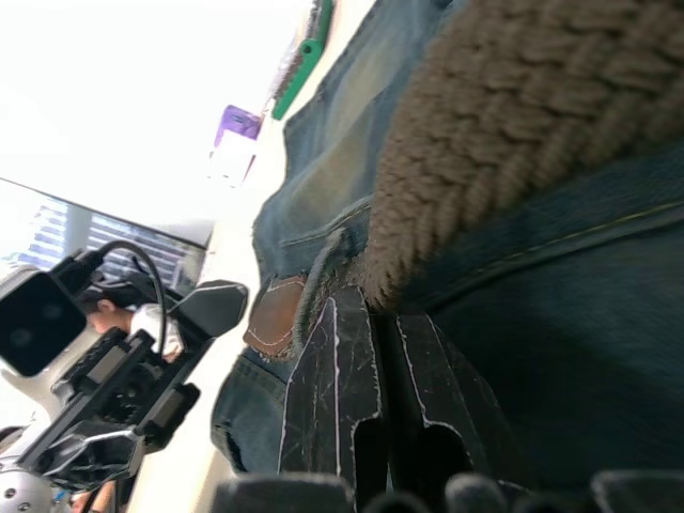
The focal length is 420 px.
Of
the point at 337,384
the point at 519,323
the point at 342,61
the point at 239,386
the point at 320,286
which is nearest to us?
the point at 337,384

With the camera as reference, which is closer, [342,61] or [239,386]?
[239,386]

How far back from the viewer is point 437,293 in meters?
0.101

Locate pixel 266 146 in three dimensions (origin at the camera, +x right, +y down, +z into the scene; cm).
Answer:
(-12.1, -17.0, 65.5)

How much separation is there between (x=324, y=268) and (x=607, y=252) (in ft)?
0.344

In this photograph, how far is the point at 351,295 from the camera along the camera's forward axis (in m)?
0.082

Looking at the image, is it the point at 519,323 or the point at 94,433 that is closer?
the point at 519,323

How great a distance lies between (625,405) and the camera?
77 millimetres

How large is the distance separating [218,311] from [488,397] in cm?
18.9

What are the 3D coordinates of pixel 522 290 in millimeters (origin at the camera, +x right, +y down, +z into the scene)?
(41, 8, 95)

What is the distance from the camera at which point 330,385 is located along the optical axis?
0.204 ft

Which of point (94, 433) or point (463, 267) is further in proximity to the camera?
point (94, 433)

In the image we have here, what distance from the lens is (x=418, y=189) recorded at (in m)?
0.069

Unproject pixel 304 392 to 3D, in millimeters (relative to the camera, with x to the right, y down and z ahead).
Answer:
(-6, 21, 64)

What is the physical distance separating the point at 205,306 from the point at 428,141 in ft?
0.620

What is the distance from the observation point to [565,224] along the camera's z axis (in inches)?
3.47

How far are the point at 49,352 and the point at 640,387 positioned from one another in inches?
9.55

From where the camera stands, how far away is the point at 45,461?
18.8 cm

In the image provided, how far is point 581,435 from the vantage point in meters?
0.081

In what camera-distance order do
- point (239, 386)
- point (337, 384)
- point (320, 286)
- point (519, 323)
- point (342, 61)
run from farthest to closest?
point (342, 61), point (239, 386), point (320, 286), point (519, 323), point (337, 384)

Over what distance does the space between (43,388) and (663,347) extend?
247mm

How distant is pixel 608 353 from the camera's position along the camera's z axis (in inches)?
3.16

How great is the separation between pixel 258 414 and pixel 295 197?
148 millimetres
